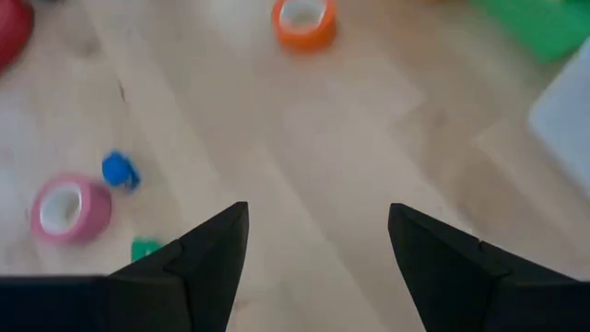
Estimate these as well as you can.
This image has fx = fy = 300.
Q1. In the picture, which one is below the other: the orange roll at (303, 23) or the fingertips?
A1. In the picture, the fingertips are below the orange roll at (303, 23).

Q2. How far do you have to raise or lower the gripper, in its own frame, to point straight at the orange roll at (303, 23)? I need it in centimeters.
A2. Shift 8 centimeters up.

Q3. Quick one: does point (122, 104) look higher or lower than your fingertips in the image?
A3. In the image, point (122, 104) appears higher than the fingertips.

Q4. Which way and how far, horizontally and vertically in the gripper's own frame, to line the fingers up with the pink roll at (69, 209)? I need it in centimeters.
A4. You'd move 22 centimeters left and 8 centimeters down.

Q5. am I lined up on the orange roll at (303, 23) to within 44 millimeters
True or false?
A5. false

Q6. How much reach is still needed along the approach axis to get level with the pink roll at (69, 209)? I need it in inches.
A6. Roughly 6 inches.

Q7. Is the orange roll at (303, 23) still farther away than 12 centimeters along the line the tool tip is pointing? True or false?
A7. true

